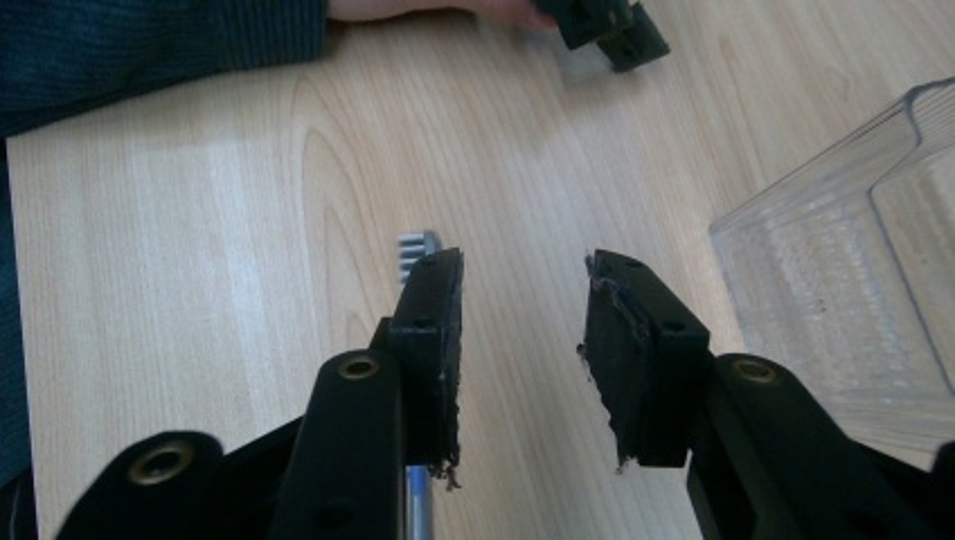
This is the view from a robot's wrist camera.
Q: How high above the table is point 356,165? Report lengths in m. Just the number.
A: 0.00
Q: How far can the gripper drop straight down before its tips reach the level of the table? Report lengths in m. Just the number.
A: 0.10
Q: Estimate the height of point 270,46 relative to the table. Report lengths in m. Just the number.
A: 0.02
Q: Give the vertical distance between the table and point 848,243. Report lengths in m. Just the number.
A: 0.07
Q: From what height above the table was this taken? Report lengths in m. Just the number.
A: 0.21
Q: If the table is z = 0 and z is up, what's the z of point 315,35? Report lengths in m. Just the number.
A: 0.02
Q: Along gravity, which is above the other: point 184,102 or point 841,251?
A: point 841,251
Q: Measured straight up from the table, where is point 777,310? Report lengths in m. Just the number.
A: 0.03
